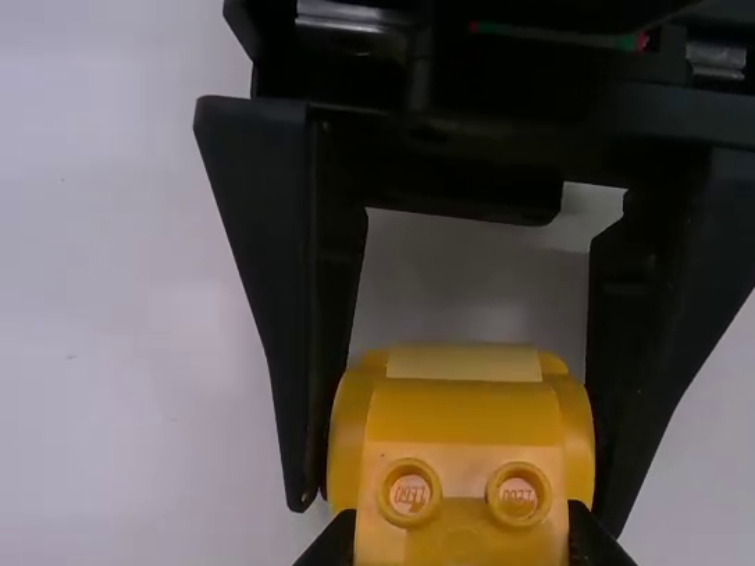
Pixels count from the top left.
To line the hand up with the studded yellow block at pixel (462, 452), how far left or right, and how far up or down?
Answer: Jog 0.0 cm to the right and 2.0 cm up.
